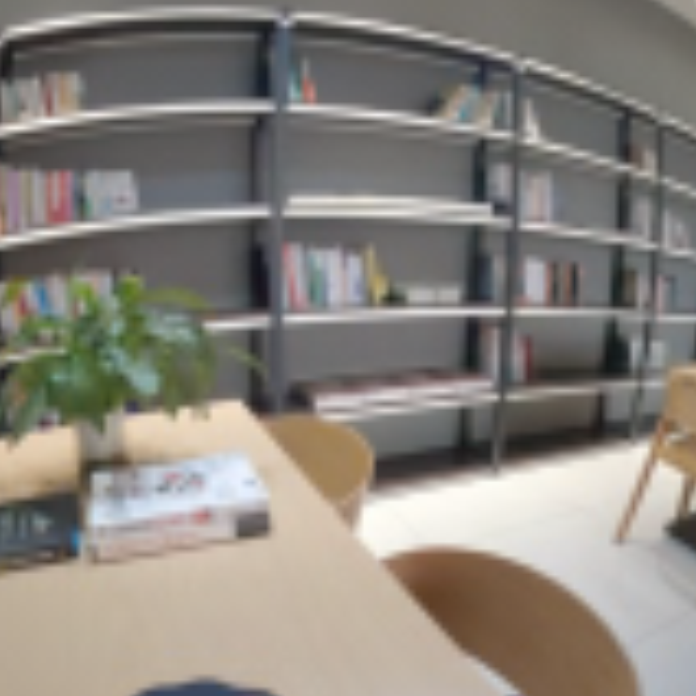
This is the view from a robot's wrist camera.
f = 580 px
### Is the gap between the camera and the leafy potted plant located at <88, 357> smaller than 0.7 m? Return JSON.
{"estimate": false}

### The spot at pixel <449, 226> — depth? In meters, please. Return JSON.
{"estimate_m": 2.77}

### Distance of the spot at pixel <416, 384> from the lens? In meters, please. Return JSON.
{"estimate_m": 2.68}

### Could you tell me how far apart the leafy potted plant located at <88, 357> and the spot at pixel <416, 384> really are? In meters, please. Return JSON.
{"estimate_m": 1.97}

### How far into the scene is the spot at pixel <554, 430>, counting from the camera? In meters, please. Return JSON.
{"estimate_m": 3.38}

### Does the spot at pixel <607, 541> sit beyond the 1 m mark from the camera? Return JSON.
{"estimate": true}

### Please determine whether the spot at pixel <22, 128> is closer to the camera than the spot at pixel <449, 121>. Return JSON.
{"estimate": true}

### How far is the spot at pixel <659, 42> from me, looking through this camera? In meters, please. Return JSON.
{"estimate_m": 3.07}

